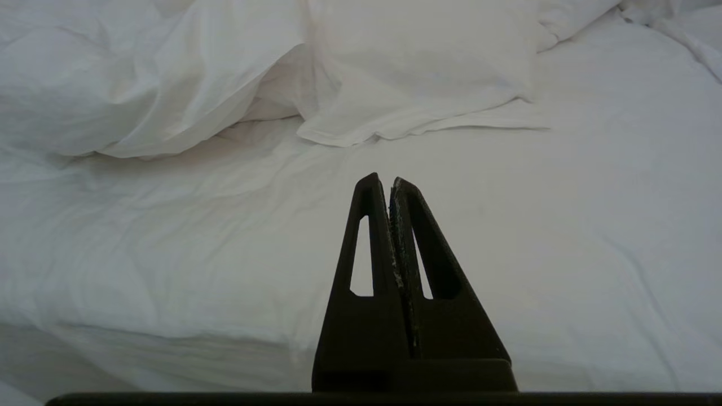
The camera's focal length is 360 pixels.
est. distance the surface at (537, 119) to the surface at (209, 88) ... 49.5 cm
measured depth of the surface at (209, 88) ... 42.9 cm
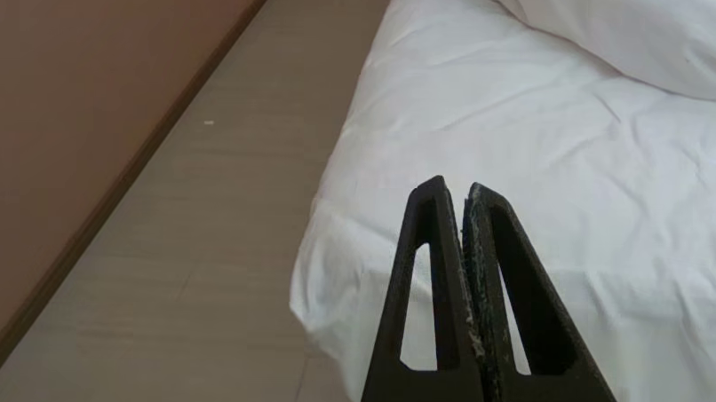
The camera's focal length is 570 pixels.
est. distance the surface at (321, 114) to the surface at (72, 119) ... 61.1 cm
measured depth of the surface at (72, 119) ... 126.8 cm
